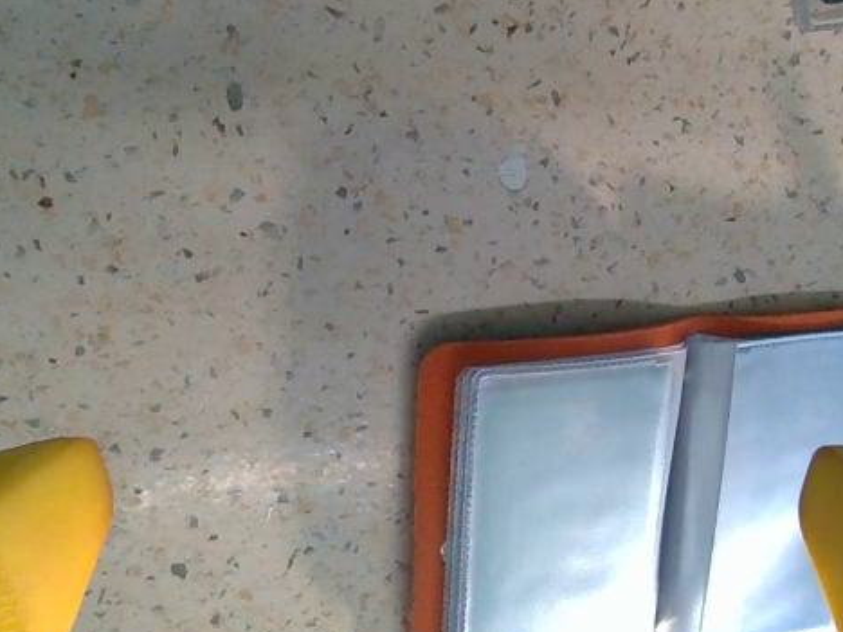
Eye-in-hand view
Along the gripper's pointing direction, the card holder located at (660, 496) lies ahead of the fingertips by 6.0 cm.
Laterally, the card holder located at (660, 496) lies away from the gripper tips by 5.3 cm to the right.
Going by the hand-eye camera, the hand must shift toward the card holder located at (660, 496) down.
